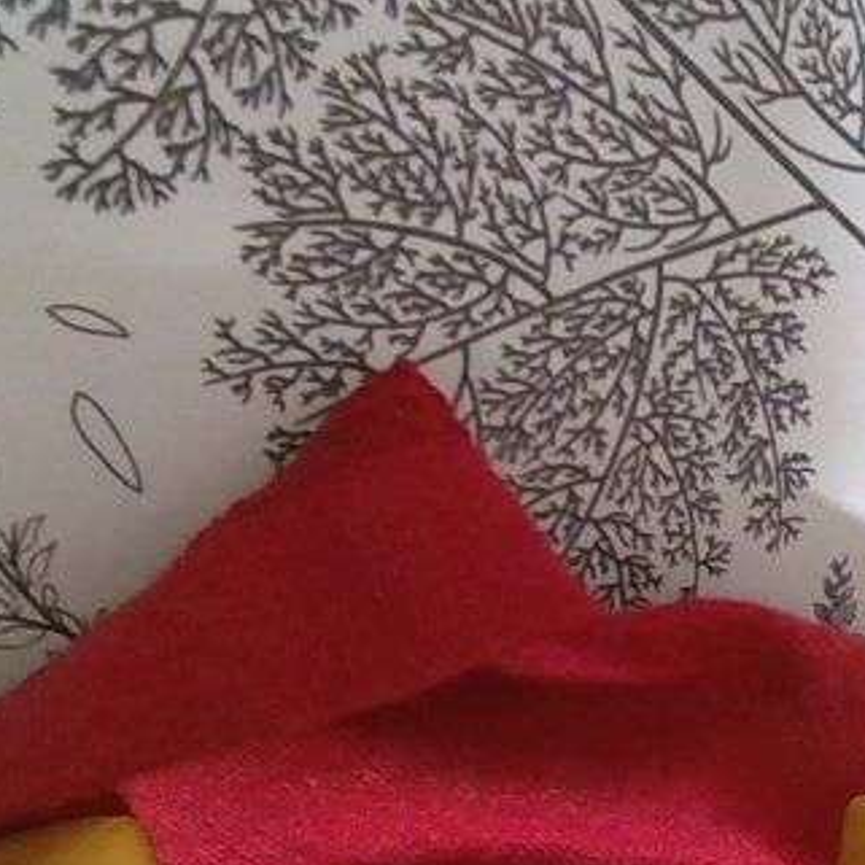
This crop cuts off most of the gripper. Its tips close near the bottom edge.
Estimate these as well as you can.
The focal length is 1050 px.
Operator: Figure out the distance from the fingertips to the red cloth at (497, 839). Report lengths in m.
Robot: Around 0.006 m
